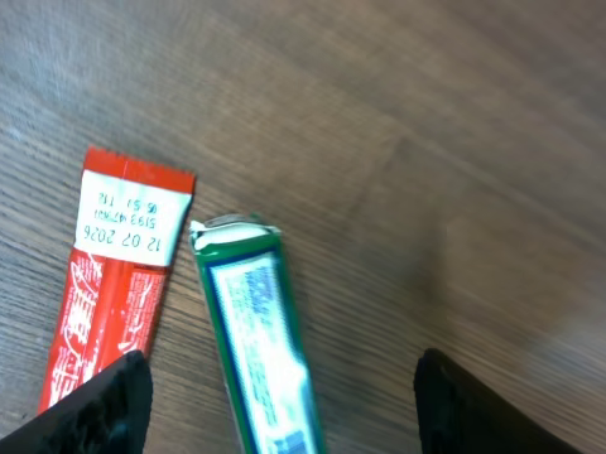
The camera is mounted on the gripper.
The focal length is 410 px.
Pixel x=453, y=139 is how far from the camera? 16.0 centimeters
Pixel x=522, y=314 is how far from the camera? 18.0 centimeters
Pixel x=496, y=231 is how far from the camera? 17.1 centimeters
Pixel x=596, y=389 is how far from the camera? 19.6 centimeters
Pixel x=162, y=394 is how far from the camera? 14.7 centimeters
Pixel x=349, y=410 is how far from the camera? 16.7 centimeters
